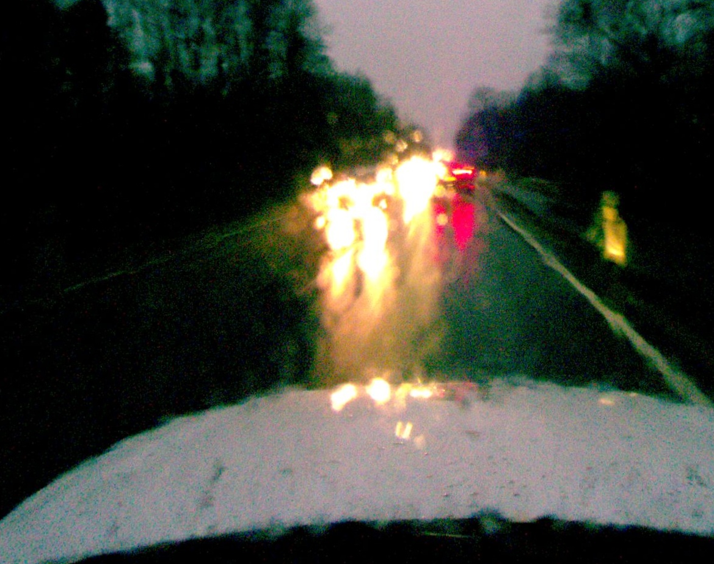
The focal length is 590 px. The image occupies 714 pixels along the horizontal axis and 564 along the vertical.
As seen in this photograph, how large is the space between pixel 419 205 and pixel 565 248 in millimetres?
13138

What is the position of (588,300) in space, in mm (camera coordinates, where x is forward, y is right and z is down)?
(6595, 2606, 232)

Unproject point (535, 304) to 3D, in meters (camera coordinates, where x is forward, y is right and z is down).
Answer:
(6.38, 1.93, 0.26)

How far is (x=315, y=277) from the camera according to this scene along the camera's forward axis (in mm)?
8183

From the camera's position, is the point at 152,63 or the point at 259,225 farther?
the point at 152,63

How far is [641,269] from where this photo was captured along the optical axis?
337 inches

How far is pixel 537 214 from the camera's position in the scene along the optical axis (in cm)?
1792

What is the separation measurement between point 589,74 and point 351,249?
25409 mm

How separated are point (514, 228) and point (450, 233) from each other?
968 cm

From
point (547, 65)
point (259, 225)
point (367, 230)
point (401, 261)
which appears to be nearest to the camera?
point (401, 261)

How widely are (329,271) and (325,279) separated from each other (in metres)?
0.52

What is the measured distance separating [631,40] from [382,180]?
17588 mm

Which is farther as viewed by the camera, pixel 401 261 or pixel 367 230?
pixel 367 230

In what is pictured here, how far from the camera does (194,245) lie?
504 inches

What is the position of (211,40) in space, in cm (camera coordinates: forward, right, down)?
(3179, -802, -1288)

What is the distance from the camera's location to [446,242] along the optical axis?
2350cm

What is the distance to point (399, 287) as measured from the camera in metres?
7.31

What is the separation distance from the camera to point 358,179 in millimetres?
22866

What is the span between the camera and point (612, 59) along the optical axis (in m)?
30.6

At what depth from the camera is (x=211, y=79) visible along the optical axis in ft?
106

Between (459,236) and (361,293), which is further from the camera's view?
(459,236)

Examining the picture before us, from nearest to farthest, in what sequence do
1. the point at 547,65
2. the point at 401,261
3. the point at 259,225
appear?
1. the point at 401,261
2. the point at 259,225
3. the point at 547,65

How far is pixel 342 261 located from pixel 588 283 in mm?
4027
